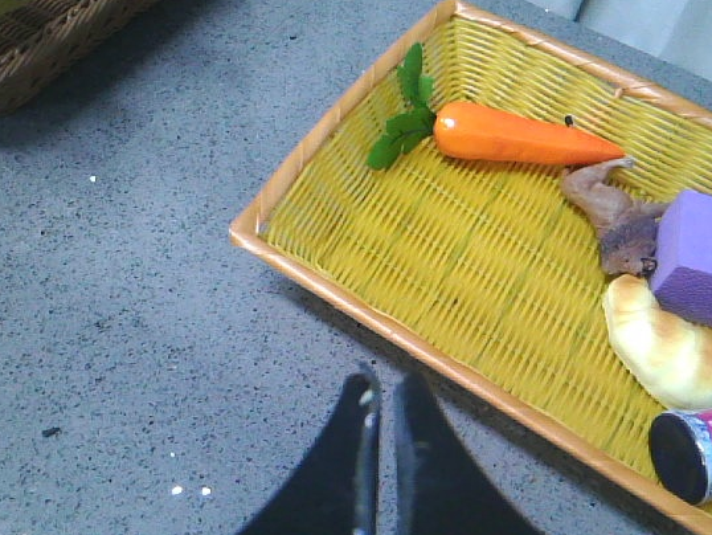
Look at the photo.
**How far away from the viewer does the point at (271, 419) sit?
1. 17.5 centimeters
2. 81.7 centimeters
3. 176.4 centimeters
4. 37.9 centimeters**
4

**Under 20 centimeters from the camera, the point at (135, 403)?
1. No
2. Yes**
1

**I want to know how far the point at (496, 469) is from the point at (511, 515).
1. 66.3 centimeters
2. 284.8 centimeters
3. 32.0 centimeters
4. 137.4 centimeters**
3

**From where the camera stands, is the point at (372, 366) or the point at (511, 515) closer?
1. the point at (372, 366)
2. the point at (511, 515)**
2

**What is the direct line distance between the point at (372, 366) and the point at (135, 403)?
1. 28.3 centimeters
2. 3.2 centimeters
3. 13.7 centimeters
4. 6.7 centimeters**
3

**What's the camera depth reading for the point at (540, 342)?
1. 176.6 centimeters
2. 66.6 centimeters
3. 108.5 centimeters
4. 40.9 centimeters**
4

